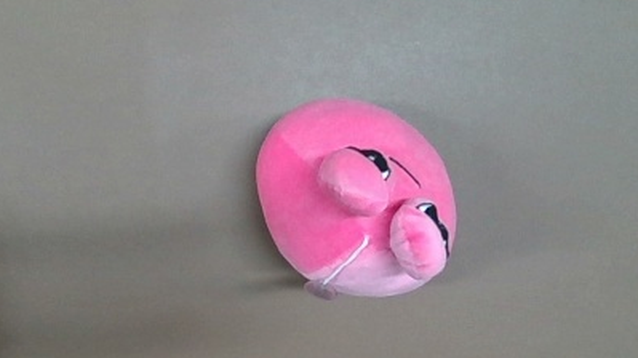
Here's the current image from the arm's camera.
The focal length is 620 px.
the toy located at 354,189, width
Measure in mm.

Somewhere near 153 mm.

